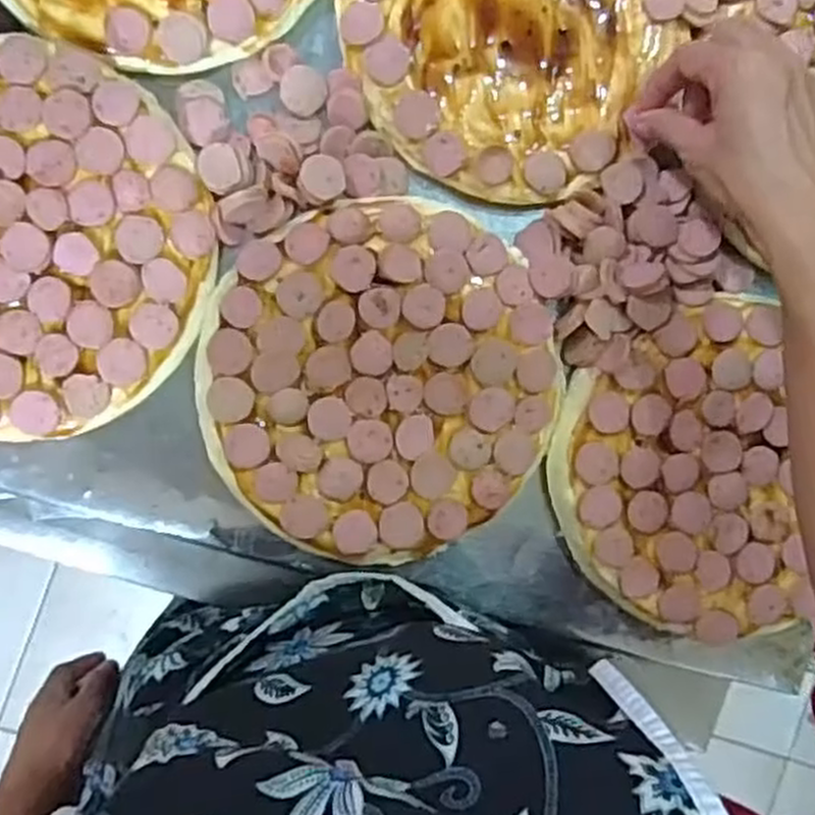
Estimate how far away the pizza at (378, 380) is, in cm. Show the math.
Edge pixels: (194, 380), (563, 380)
Actual span ≈ 20.6 cm
Apparent span = 563 - 194 = 369 px
Focal length ≈ 820 px
Depth = focal length × actual span / apparent span = 820 × 20.6 / 369 = 45.8 cm
